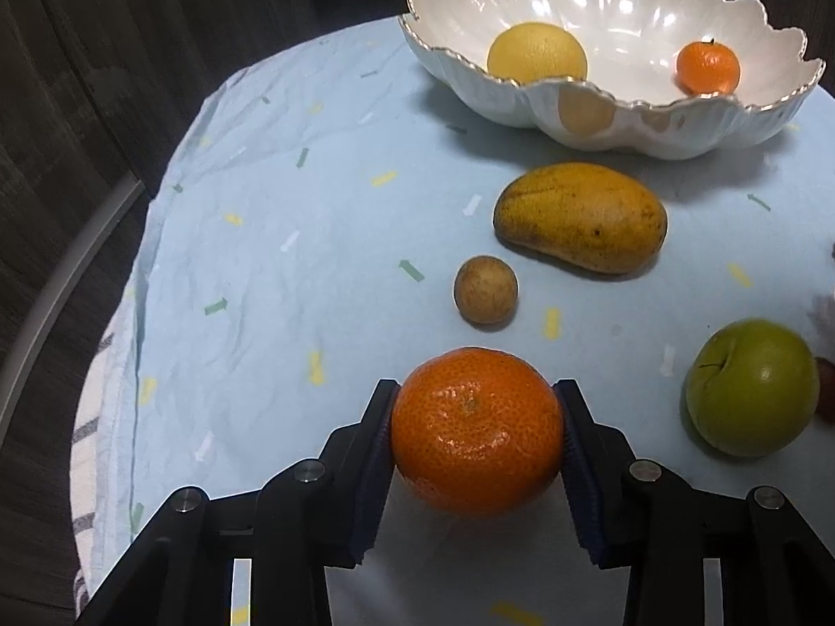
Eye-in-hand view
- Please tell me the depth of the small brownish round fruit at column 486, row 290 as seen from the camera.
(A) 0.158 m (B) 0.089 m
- A
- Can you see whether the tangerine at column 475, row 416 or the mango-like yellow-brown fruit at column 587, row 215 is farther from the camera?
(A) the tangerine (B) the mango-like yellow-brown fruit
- B
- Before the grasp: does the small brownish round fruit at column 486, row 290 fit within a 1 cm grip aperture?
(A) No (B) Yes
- A
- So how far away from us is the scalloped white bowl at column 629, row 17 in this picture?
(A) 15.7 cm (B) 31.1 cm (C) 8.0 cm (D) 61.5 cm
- B
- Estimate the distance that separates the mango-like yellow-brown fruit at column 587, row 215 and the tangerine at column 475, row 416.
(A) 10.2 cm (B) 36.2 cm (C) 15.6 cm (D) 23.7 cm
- A
